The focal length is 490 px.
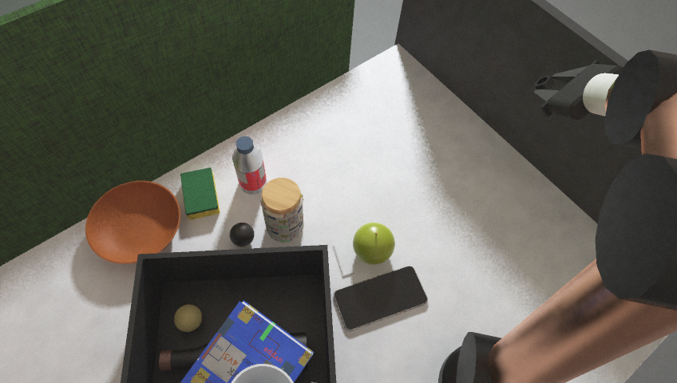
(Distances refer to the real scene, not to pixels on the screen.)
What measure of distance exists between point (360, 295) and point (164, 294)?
34.7 cm

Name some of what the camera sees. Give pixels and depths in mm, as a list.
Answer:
- ball (188, 317): 797 mm
- bowl (132, 221): 921 mm
- phone (379, 298): 865 mm

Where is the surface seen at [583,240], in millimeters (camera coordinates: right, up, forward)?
(476, -95, 946)

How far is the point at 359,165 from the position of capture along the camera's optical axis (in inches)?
39.69

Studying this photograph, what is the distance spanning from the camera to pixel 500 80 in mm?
973

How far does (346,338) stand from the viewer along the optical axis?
83.7 cm

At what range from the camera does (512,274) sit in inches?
35.69

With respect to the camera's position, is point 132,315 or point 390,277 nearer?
point 132,315

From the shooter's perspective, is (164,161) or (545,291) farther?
(164,161)

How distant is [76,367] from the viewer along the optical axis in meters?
0.80

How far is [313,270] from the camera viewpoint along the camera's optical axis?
865 millimetres

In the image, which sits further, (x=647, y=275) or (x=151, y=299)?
(x=151, y=299)

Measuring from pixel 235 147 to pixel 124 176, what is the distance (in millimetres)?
370

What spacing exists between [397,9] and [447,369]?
6.719 ft

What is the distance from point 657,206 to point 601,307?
0.12 metres

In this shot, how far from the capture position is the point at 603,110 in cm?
61.5

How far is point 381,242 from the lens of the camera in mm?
852

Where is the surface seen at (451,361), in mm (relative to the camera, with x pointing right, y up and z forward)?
(184, -276, 792)
